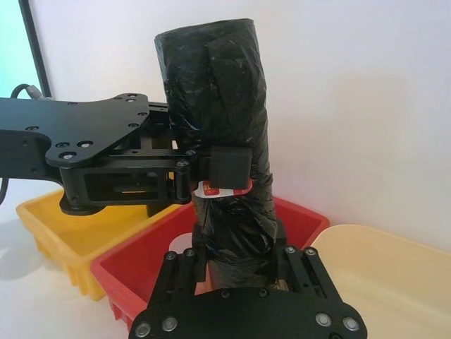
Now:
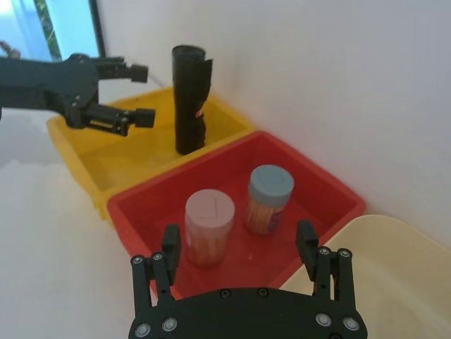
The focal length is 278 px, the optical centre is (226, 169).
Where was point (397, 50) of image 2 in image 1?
[312, 91]
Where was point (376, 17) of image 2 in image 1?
[291, 72]
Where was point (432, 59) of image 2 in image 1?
[337, 93]
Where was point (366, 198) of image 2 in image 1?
[327, 216]
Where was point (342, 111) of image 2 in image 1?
[287, 147]
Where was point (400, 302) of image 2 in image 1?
[385, 301]
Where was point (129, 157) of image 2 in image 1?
[101, 230]
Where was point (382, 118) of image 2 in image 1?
[318, 144]
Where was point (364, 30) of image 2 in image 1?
[285, 82]
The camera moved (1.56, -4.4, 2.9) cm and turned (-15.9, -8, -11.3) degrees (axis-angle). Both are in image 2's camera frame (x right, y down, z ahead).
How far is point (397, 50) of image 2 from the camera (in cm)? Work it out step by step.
Same point in image 1: (312, 91)
Lens distortion: small
Without the rotation = (312, 91) rotated by (15.9, 8, 11.3) degrees = (396, 18)
Disparity in y = 18 - 50 = -32 px
Pixels from centre = 18 - 169 = -151 px
Depth = (focal length * move down - pixels from centre * move ahead) / disparity = (278 * (-4.4) - (-151) * 2.9) / (-32) = (-1223.2 - (-437.9)) / (-32) = -785.3 / (-32) = 24.5 cm
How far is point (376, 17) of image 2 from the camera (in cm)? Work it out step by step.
Same point in image 1: (291, 72)
Lens distortion: small
Without the rotation = (291, 72) rotated by (15.9, 8, 11.3) degrees = (378, -11)
Disparity in y = -11 - 17 = -28 px
Pixels from centre = -11 - 169 = -180 px
Depth = (focal length * move down - pixels from centre * move ahead) / disparity = (278 * (-4.4) - (-180) * 2.9) / (-28) = (-1223.2 - (-522)) / (-28) = -701.2 / (-28) = 25.0 cm
